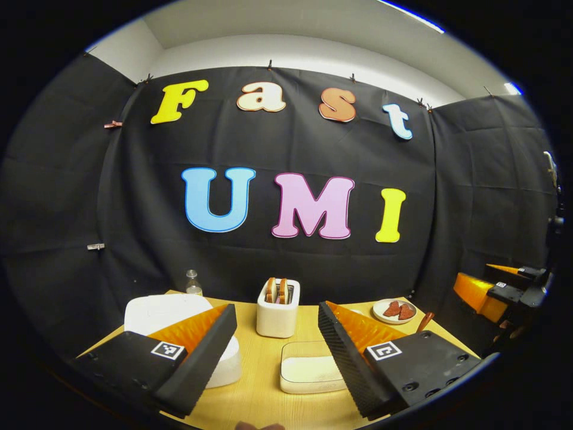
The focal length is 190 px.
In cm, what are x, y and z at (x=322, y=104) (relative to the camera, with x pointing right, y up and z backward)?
(18.4, 61.1, -78.0)

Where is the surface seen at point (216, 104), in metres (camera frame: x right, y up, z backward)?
(-0.331, 0.620, -0.748)

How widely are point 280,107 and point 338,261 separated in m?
0.84

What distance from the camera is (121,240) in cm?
67.1

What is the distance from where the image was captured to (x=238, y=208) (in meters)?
0.77

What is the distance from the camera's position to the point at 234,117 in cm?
76.0

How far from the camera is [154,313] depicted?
1.124ft

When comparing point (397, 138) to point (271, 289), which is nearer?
point (271, 289)

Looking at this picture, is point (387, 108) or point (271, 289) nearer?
point (271, 289)

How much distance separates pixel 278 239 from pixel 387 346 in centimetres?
73.6

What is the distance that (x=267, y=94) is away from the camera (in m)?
0.77

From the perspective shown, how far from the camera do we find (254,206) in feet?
2.56

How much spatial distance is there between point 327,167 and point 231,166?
1.357ft

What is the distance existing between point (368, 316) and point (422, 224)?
0.60 m

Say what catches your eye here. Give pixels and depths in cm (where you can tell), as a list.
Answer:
- rice container (307, 370)
- cooker (161, 313): 35.2 cm
- plate (395, 310): 60.8 cm

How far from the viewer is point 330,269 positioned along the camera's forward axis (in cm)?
80.0

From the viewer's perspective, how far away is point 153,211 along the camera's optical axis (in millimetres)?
713
